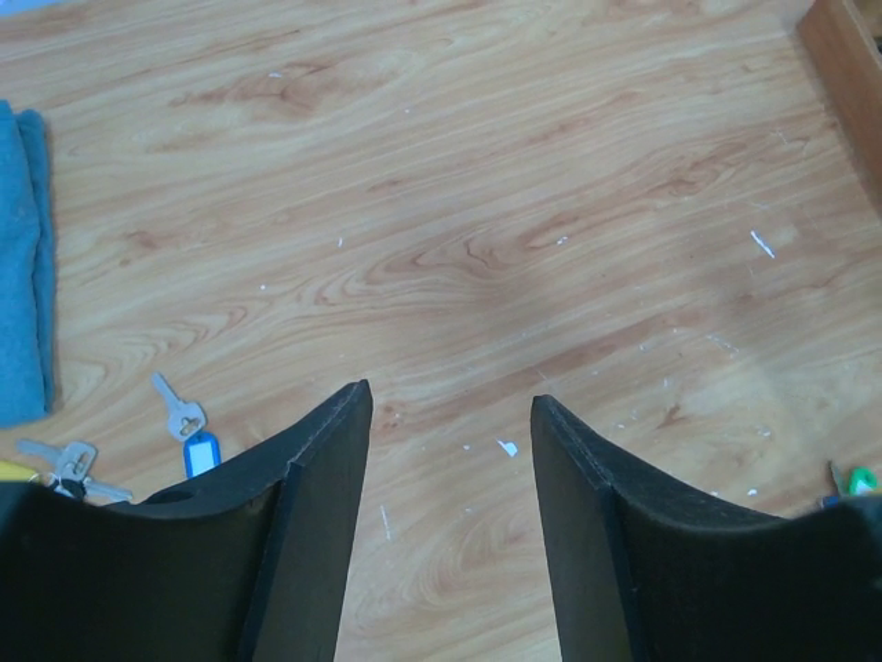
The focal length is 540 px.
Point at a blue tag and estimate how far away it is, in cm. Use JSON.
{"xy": [200, 448], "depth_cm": 35.2}
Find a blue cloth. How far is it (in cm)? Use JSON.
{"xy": [25, 214], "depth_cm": 37.2}
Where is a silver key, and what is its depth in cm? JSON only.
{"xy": [185, 414], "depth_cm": 35.9}
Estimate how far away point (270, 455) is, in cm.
9.5
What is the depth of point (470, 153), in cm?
42.5
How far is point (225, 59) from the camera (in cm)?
44.1
